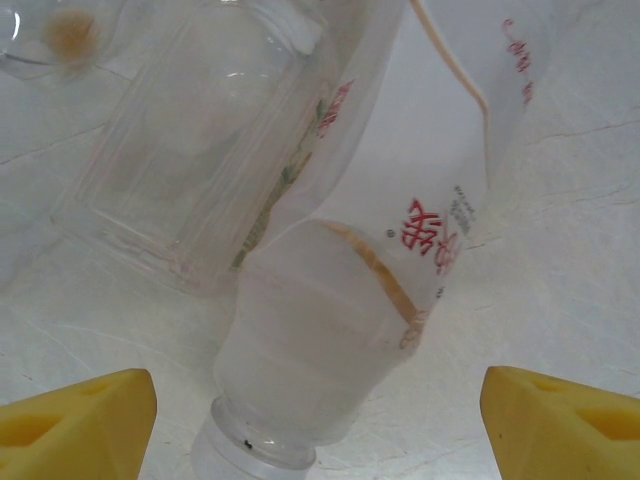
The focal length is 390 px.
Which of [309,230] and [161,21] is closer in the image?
[309,230]

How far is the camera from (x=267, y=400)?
0.121 metres

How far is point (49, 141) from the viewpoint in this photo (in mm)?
182

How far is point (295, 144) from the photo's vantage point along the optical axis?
14.4cm

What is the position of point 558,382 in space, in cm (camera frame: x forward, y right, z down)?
(8.0, 5.0, 2.9)

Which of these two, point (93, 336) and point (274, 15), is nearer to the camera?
point (274, 15)

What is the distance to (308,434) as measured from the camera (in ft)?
0.378

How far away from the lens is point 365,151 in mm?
118

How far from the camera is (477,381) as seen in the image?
171 mm

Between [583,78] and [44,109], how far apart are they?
0.255 meters

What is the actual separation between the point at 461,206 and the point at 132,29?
17.5 cm

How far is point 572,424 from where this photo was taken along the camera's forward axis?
0.208ft

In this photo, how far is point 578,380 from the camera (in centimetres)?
17.1

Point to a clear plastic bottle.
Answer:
(330, 300)

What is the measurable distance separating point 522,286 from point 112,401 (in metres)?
0.166

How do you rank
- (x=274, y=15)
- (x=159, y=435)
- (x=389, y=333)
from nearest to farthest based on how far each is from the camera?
(x=389, y=333) < (x=274, y=15) < (x=159, y=435)

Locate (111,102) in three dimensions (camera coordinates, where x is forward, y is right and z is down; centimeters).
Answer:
(18.4, -9.6, -6.5)

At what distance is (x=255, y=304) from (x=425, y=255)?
0.054 meters
